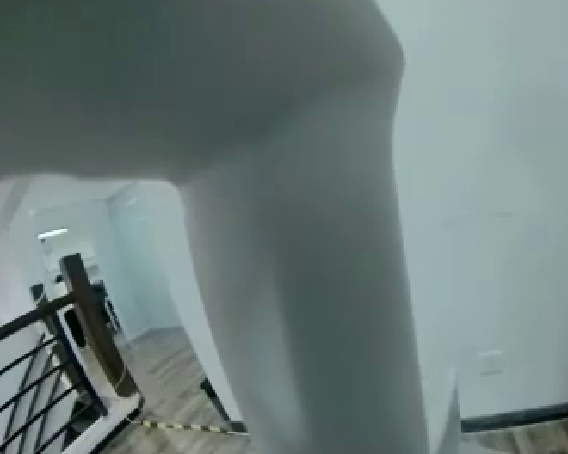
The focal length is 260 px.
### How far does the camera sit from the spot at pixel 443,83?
approximately 0.667 m

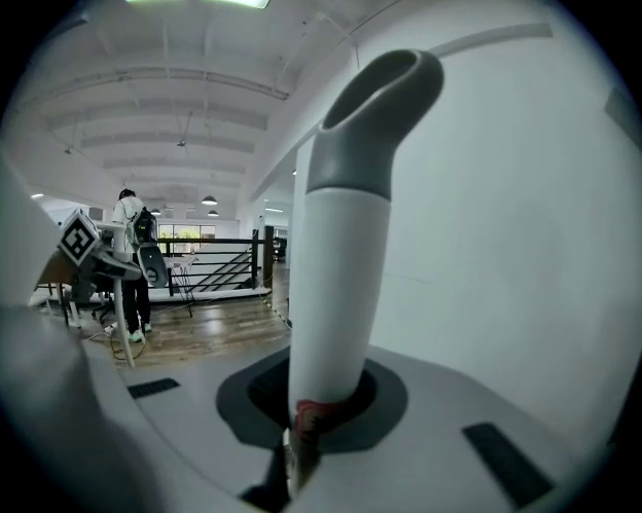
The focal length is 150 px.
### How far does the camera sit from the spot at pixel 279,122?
approximately 1.990 m

